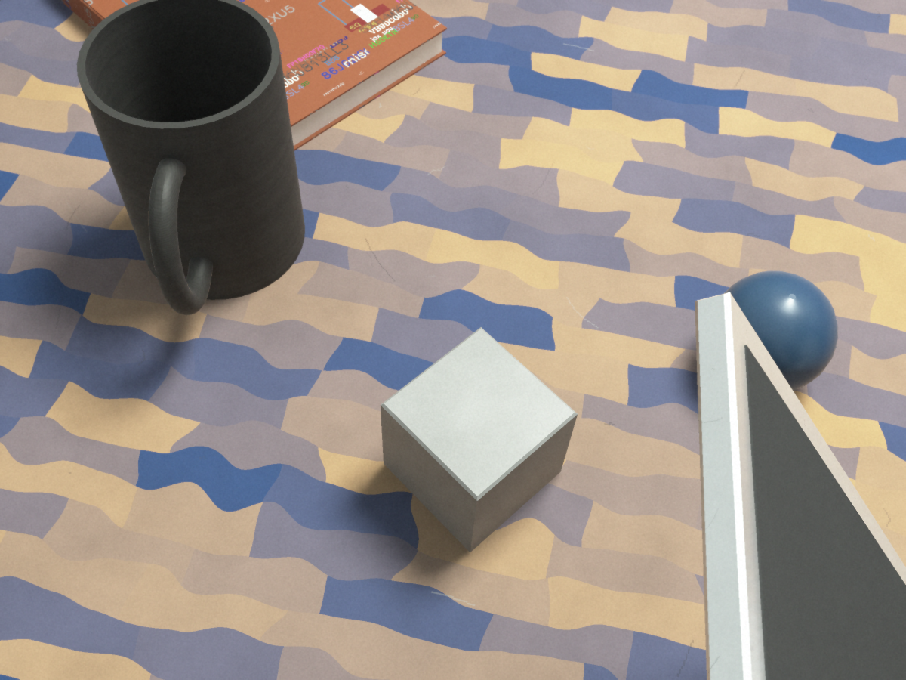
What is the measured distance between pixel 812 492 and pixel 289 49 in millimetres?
362

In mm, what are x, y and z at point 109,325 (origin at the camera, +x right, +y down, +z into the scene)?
(-148, -6, 428)

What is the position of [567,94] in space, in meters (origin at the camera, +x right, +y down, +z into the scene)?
(0.059, -0.127, 0.515)

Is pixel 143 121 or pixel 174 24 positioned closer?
pixel 143 121

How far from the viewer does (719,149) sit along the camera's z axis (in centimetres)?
49.7

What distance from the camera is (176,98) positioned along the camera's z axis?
16.84 inches

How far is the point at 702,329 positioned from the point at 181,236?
9.90 inches

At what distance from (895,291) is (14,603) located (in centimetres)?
39.2

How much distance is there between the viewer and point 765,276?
398mm

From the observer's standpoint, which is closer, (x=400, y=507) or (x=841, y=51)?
(x=400, y=507)

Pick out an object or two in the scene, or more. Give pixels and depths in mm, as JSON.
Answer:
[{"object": "block", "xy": [476, 437], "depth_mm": 349}]

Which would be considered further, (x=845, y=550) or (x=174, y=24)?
(x=174, y=24)

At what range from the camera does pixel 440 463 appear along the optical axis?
0.34 meters

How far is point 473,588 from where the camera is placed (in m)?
0.37

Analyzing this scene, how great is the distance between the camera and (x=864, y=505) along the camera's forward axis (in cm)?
29.4

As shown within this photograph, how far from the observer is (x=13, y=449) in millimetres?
395

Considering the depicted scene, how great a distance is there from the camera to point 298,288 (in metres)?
0.44

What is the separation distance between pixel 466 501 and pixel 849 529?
0.13m
